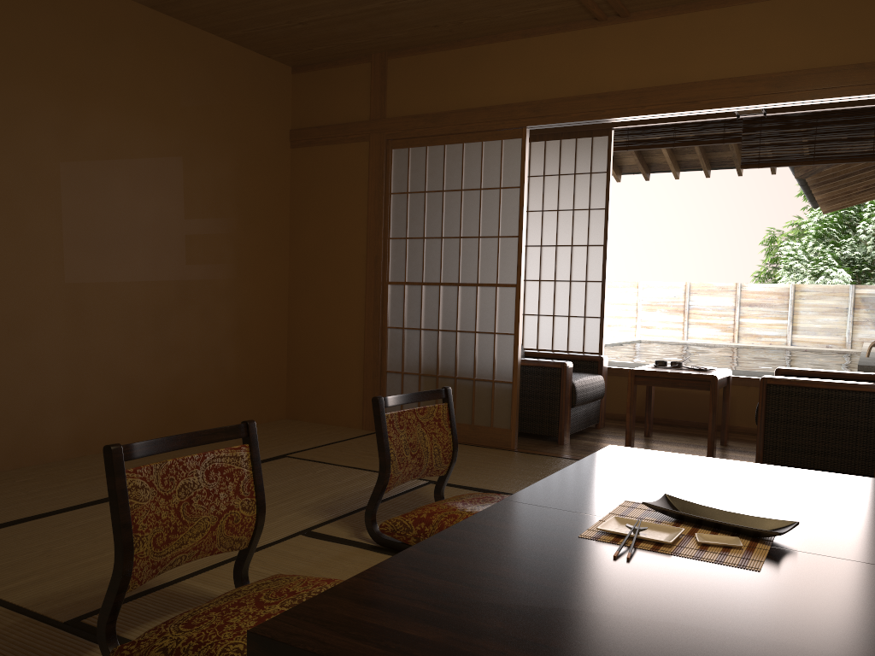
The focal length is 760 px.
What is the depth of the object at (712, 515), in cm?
190.5
